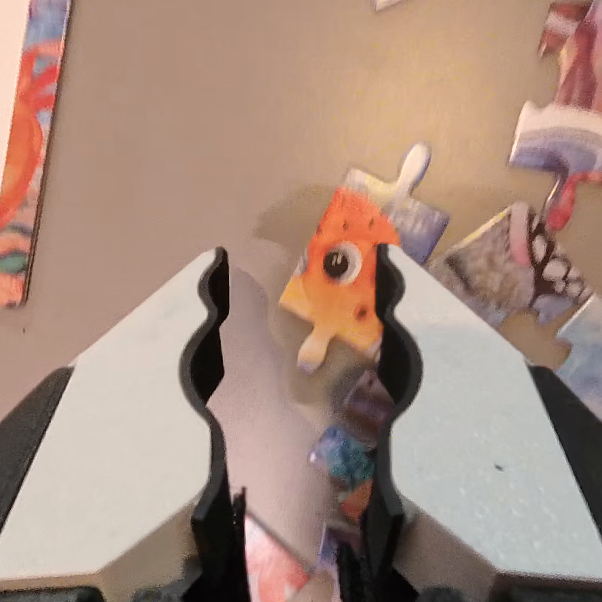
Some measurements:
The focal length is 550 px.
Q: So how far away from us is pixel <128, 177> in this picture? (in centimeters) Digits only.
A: 18.0
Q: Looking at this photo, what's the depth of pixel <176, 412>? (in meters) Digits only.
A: 0.083
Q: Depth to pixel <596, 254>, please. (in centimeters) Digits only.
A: 15.5
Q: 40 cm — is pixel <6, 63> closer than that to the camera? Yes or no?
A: Yes
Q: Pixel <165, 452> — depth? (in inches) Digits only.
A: 3.0
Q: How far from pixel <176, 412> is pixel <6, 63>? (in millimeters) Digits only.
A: 160
